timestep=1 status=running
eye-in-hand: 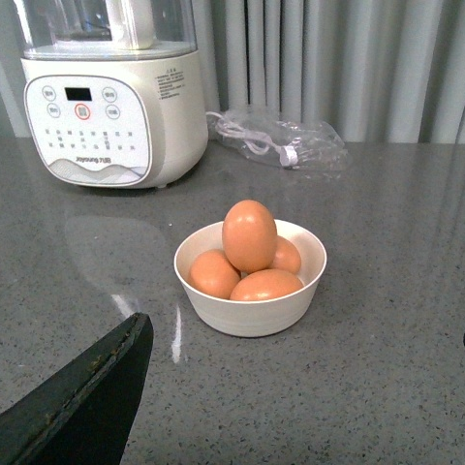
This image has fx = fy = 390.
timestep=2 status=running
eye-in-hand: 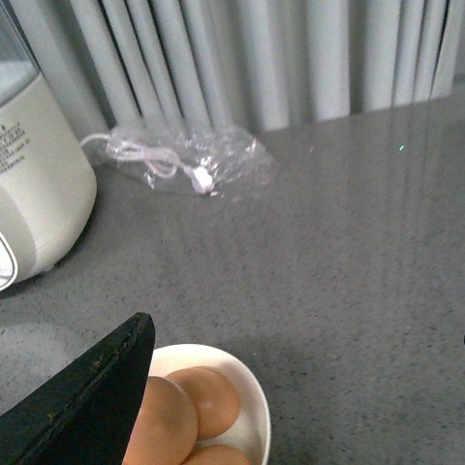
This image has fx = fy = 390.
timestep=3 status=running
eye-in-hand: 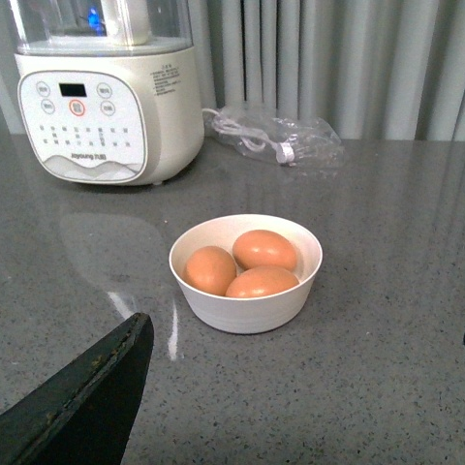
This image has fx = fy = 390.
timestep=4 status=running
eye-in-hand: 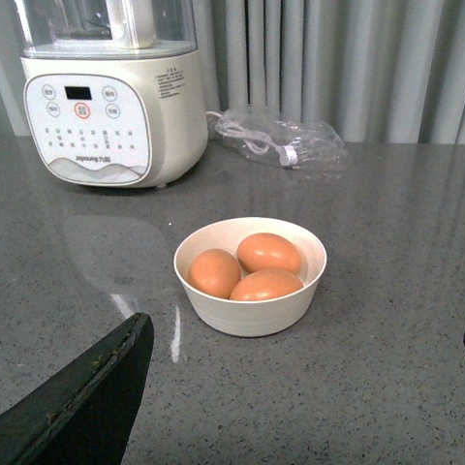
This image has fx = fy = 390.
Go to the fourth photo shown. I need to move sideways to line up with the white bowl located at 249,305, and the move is 2.2 centimeters left.
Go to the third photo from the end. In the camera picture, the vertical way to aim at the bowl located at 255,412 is down.
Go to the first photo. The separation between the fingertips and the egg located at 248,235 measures 18.9 centimeters.
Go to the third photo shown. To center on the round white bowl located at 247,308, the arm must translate left.
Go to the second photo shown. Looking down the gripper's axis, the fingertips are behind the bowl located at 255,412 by 6.9 centimeters.
